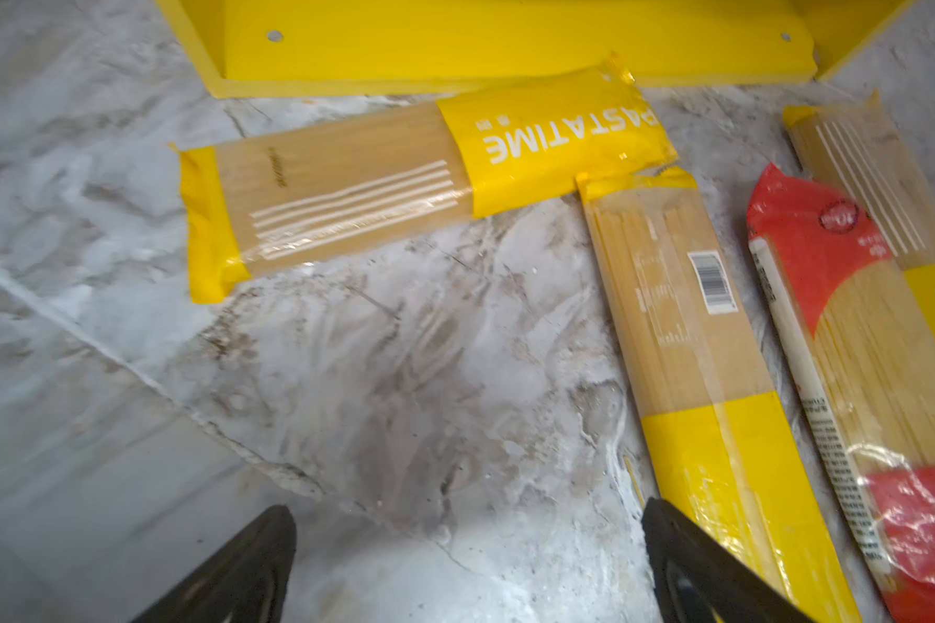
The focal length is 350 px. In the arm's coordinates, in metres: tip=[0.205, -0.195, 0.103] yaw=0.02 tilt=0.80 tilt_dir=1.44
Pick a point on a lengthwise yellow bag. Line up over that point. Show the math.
Lengthwise yellow bag: pixel (318, 192)
Where the gripper would land: (438, 493)
Gap right in the image ≈ -0.071 m
Gap up in the image ≈ 0.144 m
Image right, in the arm's axes = (cos(yaw), sin(yaw)) = (cos(0.02), sin(0.02)) = (1.000, 0.020)
Image up, in the arm's axes = (-sin(yaw), cos(yaw)) = (-0.020, 1.000)
Move = gap right × image right + gap up × image up = -0.071 × (1.000, 0.020) + 0.144 × (-0.020, 1.000) = (-0.074, 0.143) m
Goal = tip + move = (0.205, -0.195) + (-0.074, 0.143) = (0.131, -0.052) m
Distance to move = √((-0.074)² + 0.143²) = 0.161 m
Lined up to begin with (within 0.02 m)? 0.161 ≥ 0.02, so no
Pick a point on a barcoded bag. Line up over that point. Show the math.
Barcoded bag: pixel (855, 375)
Where the gripper would land: (438, 493)
Gap right in the image ≈ 0.244 m
Gap up in the image ≈ 0.058 m
Image right, in the arm's axes = (cos(yaw), sin(yaw)) = (cos(0.02), sin(0.02)) = (1.000, 0.020)
Image up, in the arm's axes = (-sin(yaw), cos(yaw)) = (-0.020, 1.000)
Move = gap right × image right + gap up × image up = 0.244 × (1.000, 0.020) + 0.058 × (-0.020, 1.000) = (0.243, 0.063) m
Goal = tip + move = (0.205, -0.195) + (0.243, 0.063) = (0.448, -0.132) m
Distance to move = √(0.243² + 0.063²) = 0.251 m
Lined up to begin with (within 0.02 m)? 0.251 ≥ 0.02, so no
